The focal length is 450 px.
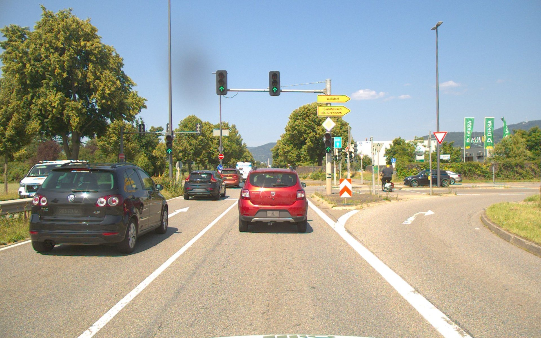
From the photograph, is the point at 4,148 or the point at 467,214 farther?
the point at 4,148

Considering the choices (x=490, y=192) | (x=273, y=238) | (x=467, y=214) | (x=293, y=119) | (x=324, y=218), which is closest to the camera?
(x=273, y=238)

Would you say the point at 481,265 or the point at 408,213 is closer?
the point at 481,265

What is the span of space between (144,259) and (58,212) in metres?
1.54

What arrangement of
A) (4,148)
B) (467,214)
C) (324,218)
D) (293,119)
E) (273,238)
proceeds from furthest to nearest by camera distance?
(293,119)
(4,148)
(467,214)
(324,218)
(273,238)

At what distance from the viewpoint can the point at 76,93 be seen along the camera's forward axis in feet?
153

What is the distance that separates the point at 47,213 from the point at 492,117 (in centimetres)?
7842

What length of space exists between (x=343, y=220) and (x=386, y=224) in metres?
1.44

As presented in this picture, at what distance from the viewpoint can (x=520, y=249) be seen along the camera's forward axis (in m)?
9.04

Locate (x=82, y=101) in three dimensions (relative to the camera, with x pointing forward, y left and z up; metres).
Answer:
(43.98, 18.64, 5.98)

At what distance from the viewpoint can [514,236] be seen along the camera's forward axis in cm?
1004

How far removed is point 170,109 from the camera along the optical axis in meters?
27.3

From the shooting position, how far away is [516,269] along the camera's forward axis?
23.5 feet

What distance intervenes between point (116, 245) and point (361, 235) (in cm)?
580

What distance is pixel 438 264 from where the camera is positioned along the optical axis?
7504mm

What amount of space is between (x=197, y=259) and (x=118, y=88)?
132ft

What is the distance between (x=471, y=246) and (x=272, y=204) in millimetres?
4359

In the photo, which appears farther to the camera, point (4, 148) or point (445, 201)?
point (4, 148)

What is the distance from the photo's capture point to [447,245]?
9400mm

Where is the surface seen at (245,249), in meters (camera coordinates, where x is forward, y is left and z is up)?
(8.73, 0.56, -1.52)

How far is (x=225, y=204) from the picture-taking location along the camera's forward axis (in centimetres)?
2025

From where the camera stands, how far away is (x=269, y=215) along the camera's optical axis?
1063cm

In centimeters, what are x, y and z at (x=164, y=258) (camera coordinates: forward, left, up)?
(776, 188, -150)
